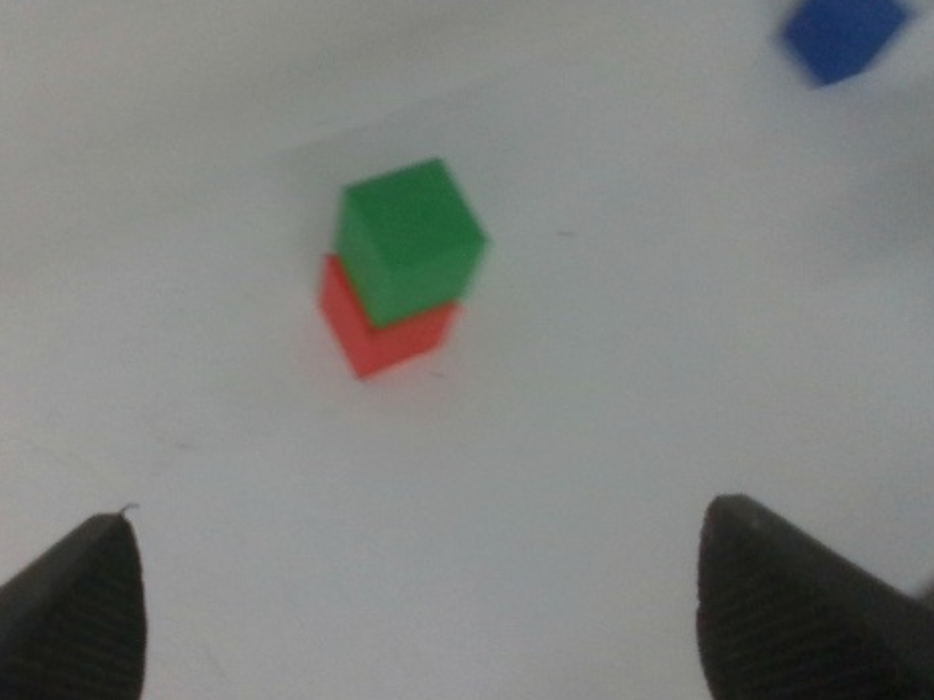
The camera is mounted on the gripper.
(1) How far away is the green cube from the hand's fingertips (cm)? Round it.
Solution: 28
